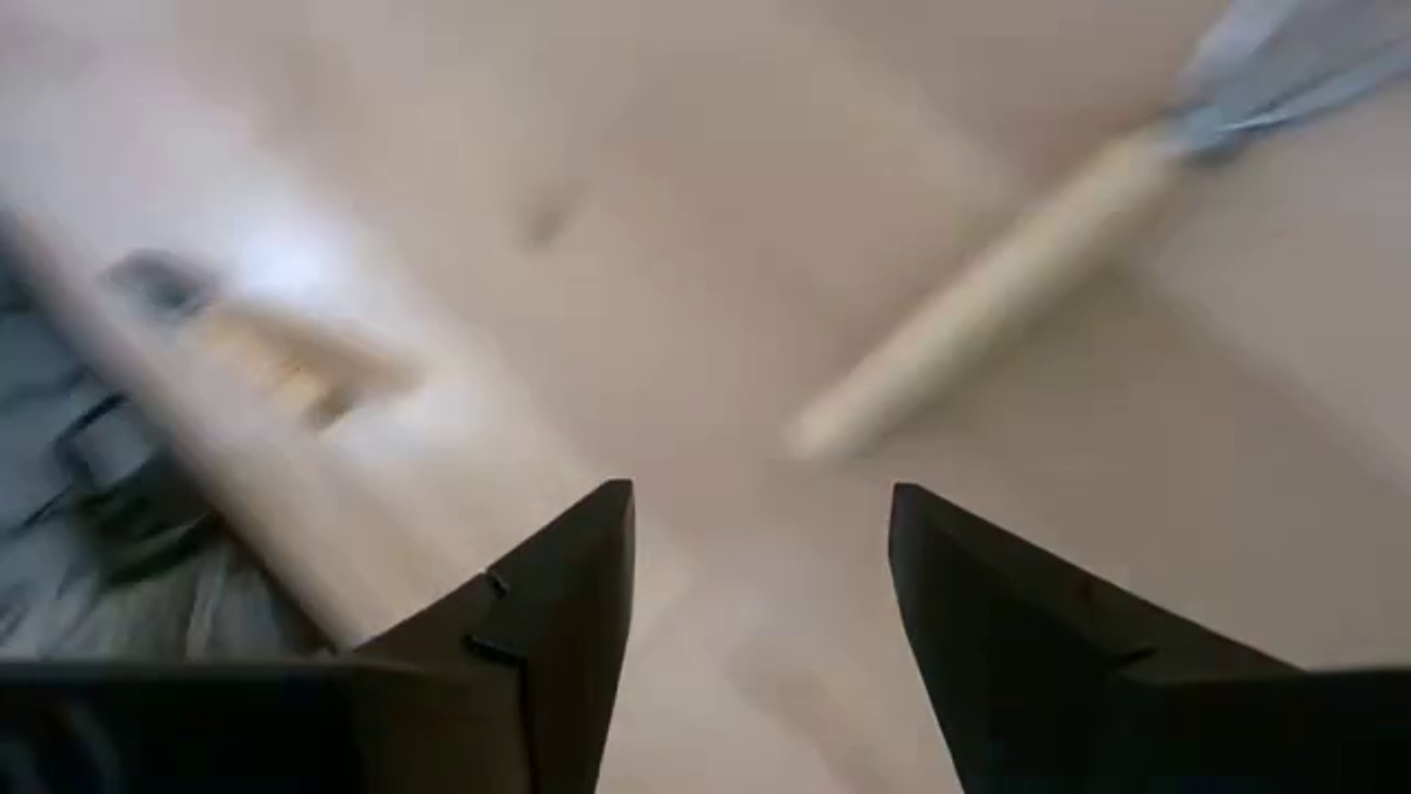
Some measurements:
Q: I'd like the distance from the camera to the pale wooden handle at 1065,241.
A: 14.4 centimetres.
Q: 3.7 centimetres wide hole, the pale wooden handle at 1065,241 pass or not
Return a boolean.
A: True
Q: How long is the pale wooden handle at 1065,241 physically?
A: 10.0 centimetres.
